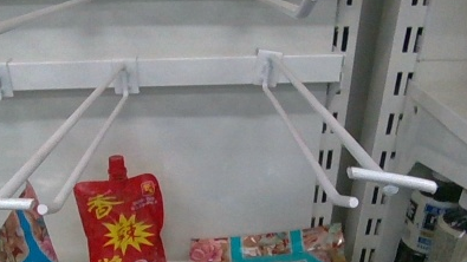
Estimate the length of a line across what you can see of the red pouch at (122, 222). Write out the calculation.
Physical size: about 9.1 cm
Endpoints: (84, 231), (162, 214)
Size in the image = sqrt((162 - 84)^2 + (231 - 214)^2) = 80 px
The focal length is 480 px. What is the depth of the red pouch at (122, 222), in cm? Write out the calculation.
Distance = focal length * physical size / size in the image = 480 * 9.1 / 80 = 54.6 cm
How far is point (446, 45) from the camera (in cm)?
51.3
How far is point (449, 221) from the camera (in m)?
0.501
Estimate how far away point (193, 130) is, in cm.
55.2
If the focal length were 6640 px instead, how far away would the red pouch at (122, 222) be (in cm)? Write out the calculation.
Distance = focal length * physical size / size in the image = 6640 * 9.1 / 80 = 755.3 cm
